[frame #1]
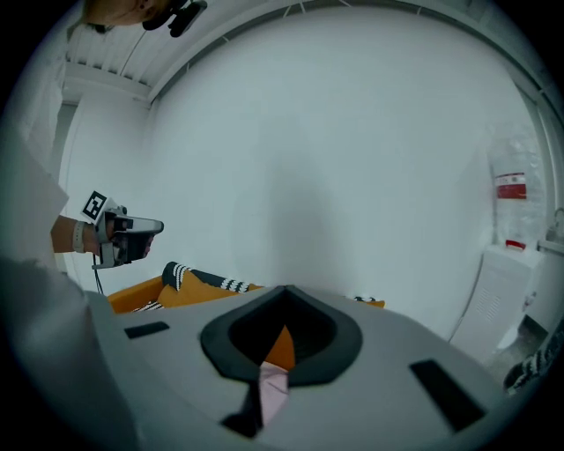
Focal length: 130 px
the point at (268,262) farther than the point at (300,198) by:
8.4 cm
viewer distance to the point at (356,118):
42.1 cm
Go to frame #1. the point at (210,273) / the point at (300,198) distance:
73.1 cm
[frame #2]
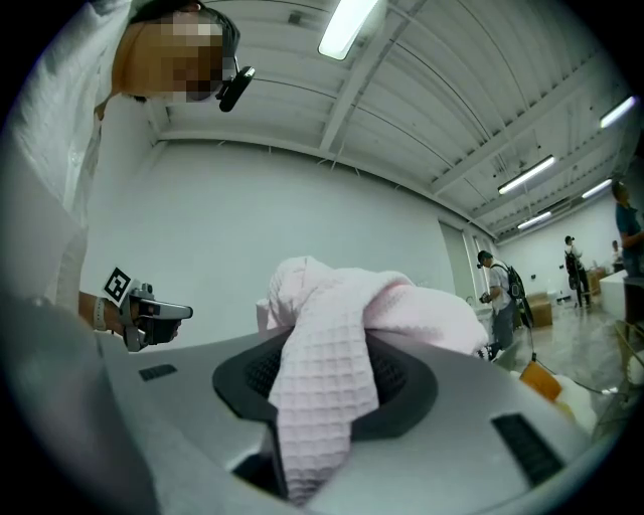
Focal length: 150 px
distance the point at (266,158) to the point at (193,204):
88.4 cm
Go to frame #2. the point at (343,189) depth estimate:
163.7 cm
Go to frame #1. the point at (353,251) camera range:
49.5 cm
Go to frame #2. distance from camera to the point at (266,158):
143.4 cm
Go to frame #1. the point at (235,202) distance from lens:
66.1 cm
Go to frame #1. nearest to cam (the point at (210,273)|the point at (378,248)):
the point at (378,248)
